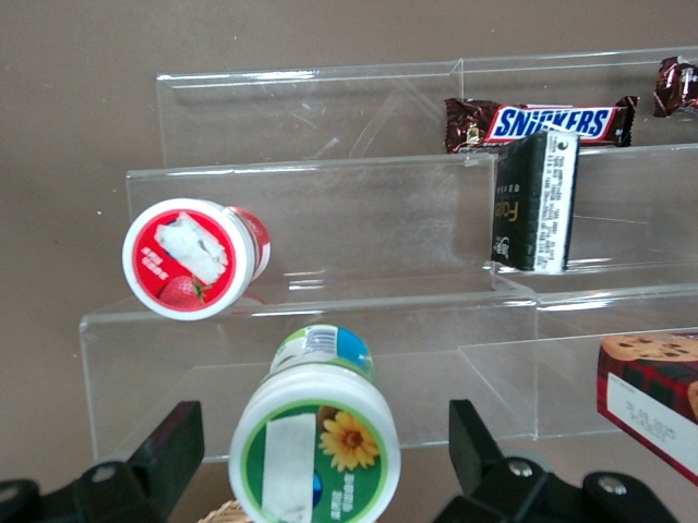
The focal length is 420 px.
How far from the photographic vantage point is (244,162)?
346 millimetres

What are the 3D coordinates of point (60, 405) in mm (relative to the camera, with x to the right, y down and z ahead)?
(-253, 124, 359)

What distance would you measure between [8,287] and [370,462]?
0.368m

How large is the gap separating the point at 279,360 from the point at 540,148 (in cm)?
16.7

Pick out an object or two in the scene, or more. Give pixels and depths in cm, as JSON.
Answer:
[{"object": "green gum", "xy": [316, 442], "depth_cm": 12.9}]

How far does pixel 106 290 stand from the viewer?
0.352m

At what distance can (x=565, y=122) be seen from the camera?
0.307 metres

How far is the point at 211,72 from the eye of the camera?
339mm

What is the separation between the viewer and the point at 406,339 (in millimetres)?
222

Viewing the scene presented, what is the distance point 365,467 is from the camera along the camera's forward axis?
0.130m

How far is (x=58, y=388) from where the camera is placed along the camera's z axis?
1.173ft

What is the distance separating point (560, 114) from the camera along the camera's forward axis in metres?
0.306

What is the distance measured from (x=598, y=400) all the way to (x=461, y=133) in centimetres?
20.6

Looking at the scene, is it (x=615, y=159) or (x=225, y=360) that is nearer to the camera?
(x=225, y=360)

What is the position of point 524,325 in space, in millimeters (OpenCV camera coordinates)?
(90, 33, 221)

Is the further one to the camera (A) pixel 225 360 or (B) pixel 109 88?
(B) pixel 109 88

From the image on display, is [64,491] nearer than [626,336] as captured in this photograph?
Yes

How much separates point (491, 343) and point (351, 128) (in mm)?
212
